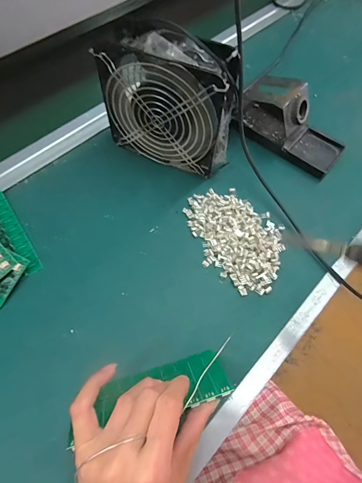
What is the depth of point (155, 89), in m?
0.334
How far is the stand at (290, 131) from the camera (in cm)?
42.3
